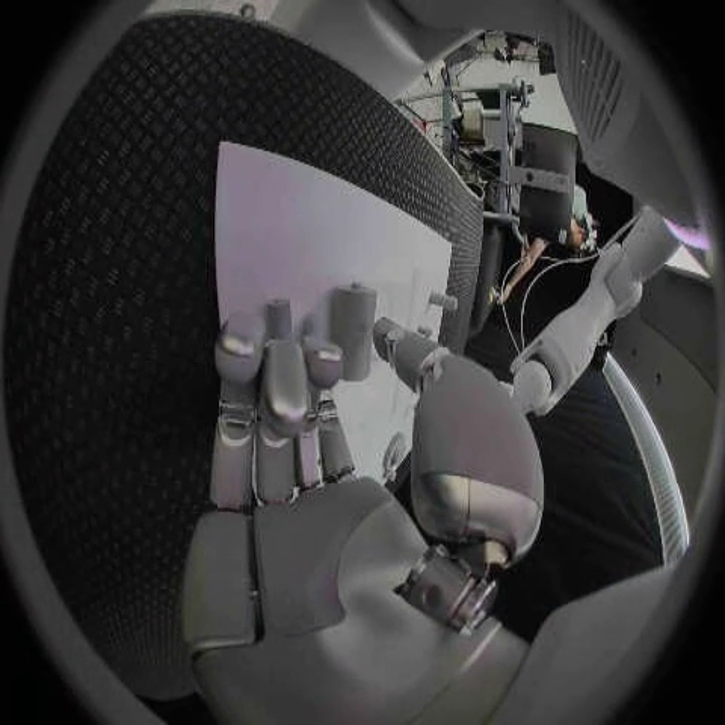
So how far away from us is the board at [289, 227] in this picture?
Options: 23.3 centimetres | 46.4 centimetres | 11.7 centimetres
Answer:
11.7 centimetres
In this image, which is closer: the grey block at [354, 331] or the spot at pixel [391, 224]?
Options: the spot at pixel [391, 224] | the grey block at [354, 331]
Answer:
the grey block at [354, 331]
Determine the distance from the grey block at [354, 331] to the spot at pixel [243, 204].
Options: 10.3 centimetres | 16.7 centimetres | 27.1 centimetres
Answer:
10.3 centimetres
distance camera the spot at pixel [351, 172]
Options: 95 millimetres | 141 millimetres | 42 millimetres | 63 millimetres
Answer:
141 millimetres
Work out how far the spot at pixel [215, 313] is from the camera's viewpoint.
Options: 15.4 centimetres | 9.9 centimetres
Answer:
9.9 centimetres
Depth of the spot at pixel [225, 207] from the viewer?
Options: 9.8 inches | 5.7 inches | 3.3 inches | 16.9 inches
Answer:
3.3 inches
